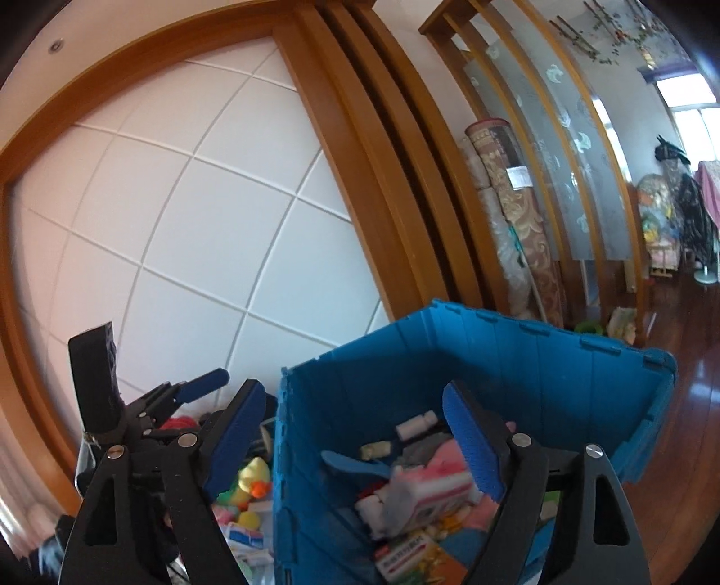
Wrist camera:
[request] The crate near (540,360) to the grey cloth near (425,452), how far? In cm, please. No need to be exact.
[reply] ~29 centimeters.
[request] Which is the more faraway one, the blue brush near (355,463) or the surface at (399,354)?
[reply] The surface at (399,354).
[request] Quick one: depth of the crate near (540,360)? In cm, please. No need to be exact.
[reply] ~33 centimeters.
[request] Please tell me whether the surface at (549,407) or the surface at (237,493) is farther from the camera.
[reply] The surface at (237,493).
